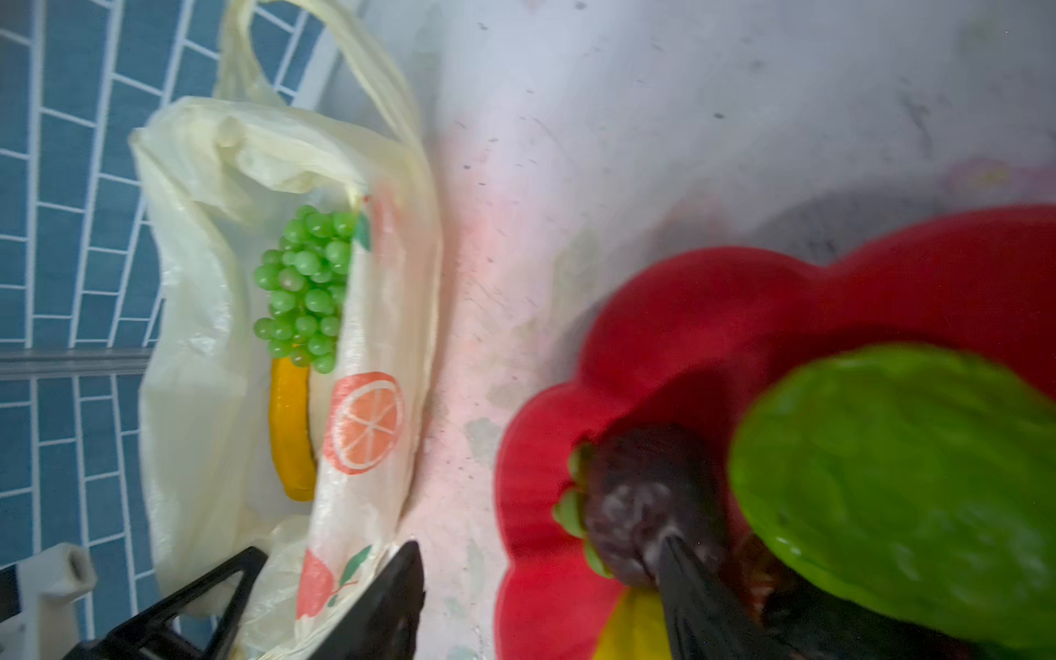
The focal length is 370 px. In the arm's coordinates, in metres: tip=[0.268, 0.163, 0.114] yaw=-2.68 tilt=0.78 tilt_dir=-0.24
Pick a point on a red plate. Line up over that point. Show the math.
Red plate: pixel (705, 328)
Where the gripper would land: (615, 490)
Offset right in the image: about 0.024 m
Offset up in the image: about 0.056 m
Image right, in the arm's axes = (cos(yaw), sin(yaw)) = (cos(-2.68), sin(-2.68)) = (-0.895, -0.445)
Image up, in the arm's axes = (-sin(yaw), cos(yaw)) = (0.445, -0.895)
Move = offset right * image right + offset up * image up = 0.024 * (-0.895, -0.445) + 0.056 * (0.445, -0.895) = (0.003, -0.061) m
Goal = tip + move = (0.268, 0.163) + (0.003, -0.061) = (0.271, 0.102) m
Distance to move = sqrt(0.003^2 + (-0.061)^2) = 0.061 m
Already lined up (within 0.02 m)? 0.061 >= 0.02, so no
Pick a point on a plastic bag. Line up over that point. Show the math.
Plastic bag: pixel (236, 157)
Where the gripper would land: (615, 490)
Offset right in the image: about -0.234 m
Offset up in the image: about 0.159 m
Image right, in the arm's axes = (cos(yaw), sin(yaw)) = (cos(-2.68), sin(-2.68)) = (-0.895, -0.445)
Image up, in the arm's axes = (-sin(yaw), cos(yaw)) = (0.445, -0.895)
Move = offset right * image right + offset up * image up = -0.234 * (-0.895, -0.445) + 0.159 * (0.445, -0.895) = (0.280, -0.038) m
Goal = tip + move = (0.268, 0.163) + (0.280, -0.038) = (0.548, 0.125) m
Distance to move = sqrt(0.280^2 + (-0.038)^2) = 0.283 m
Already lined up (within 0.02 m)? 0.283 >= 0.02, so no
